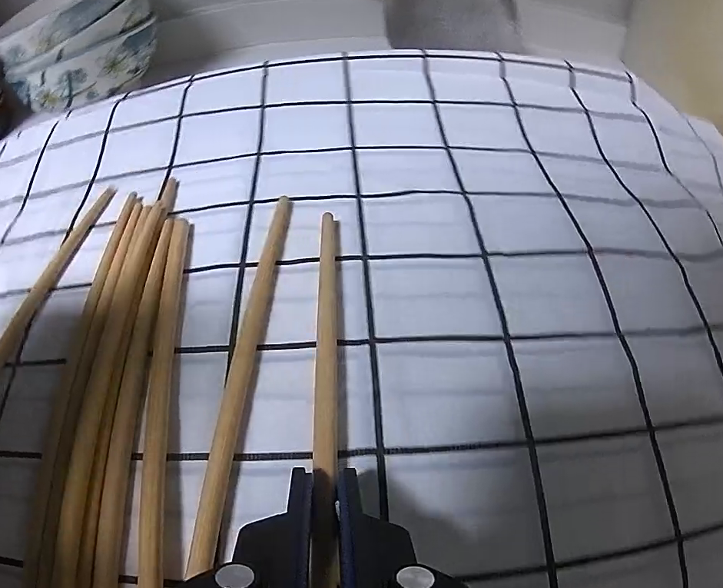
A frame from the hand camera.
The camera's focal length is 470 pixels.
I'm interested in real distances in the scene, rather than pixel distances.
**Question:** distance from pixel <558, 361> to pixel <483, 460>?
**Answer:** 0.047 metres.

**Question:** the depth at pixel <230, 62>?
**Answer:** 0.334 metres.

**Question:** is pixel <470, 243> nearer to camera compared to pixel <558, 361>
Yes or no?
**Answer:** No.

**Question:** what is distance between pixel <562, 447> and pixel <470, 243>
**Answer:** 0.089 metres.

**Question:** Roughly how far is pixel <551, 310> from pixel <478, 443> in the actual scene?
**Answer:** 0.062 metres.

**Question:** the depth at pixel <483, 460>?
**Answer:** 0.131 metres.

